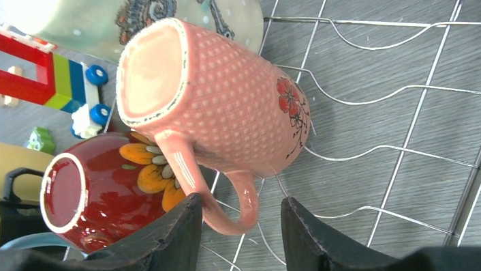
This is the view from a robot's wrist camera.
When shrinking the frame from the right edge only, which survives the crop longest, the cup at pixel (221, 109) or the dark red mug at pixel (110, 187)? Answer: the dark red mug
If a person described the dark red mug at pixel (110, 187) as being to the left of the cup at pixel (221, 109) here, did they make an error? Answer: no
